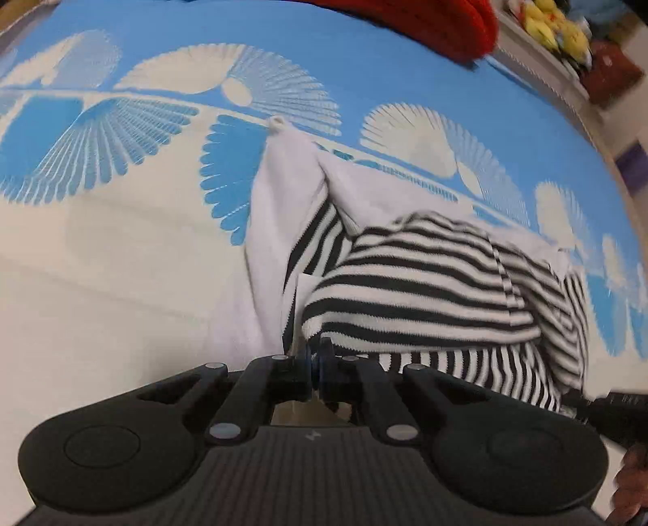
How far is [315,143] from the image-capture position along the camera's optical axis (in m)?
0.279

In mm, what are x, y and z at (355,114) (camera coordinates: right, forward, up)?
(47, 314, 184)

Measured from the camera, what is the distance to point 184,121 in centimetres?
24.7

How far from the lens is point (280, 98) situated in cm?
29.1

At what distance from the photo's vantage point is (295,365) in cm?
10.8

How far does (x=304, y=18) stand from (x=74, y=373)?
59.0cm

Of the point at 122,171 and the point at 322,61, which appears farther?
the point at 322,61

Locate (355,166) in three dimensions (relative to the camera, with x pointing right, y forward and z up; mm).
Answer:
(37, 257, 95)

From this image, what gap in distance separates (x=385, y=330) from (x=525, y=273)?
0.589 feet

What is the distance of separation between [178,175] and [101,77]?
8.52 inches

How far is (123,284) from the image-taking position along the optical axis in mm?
186

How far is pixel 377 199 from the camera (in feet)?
0.811

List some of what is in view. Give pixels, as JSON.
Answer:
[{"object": "striped garment", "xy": [425, 291]}]

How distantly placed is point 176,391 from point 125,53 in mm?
435

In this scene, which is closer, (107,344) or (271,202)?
(107,344)

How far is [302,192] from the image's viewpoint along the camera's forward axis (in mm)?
226

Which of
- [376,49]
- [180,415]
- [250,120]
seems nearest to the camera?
[180,415]

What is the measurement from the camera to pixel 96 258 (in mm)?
185
